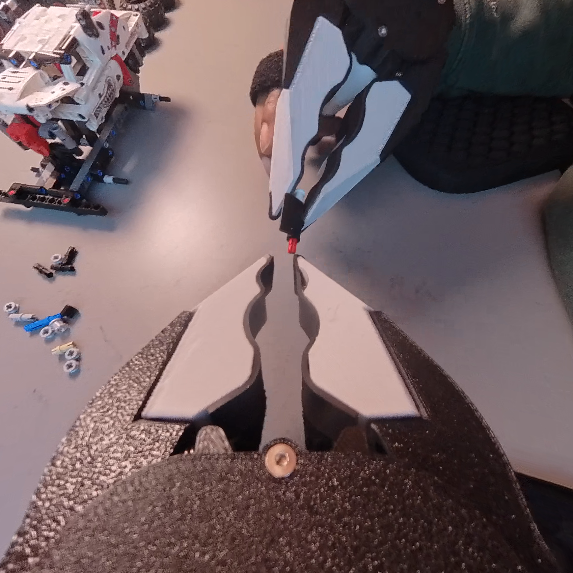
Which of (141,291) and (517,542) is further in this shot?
(141,291)

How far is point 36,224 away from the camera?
0.766ft

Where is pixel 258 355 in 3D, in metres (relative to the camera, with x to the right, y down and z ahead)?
(-0.008, 0.020, 0.080)

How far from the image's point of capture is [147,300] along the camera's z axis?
0.201 meters

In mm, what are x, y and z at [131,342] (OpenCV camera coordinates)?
(-106, 38, 186)

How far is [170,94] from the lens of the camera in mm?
316

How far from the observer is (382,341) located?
0.084 metres

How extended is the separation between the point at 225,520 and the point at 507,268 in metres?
0.246

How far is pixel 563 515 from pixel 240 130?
0.359m

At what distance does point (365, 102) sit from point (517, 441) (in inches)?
8.32

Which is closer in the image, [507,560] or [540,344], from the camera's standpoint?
[507,560]

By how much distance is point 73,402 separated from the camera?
170 millimetres

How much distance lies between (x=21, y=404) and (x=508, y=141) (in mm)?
419

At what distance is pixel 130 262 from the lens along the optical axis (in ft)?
0.708

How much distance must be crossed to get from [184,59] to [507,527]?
478 mm

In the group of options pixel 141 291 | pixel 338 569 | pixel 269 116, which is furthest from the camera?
pixel 141 291

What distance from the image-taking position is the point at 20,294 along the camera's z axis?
20.4 centimetres

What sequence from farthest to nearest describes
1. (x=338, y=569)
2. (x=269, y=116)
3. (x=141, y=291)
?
1. (x=141, y=291)
2. (x=269, y=116)
3. (x=338, y=569)

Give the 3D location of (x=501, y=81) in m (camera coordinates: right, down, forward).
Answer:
(0.196, -0.188, 0.248)

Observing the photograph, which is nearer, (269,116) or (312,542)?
(312,542)

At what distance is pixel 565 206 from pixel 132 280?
33.8 cm

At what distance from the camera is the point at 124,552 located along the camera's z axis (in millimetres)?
41

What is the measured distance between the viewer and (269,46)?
0.359m
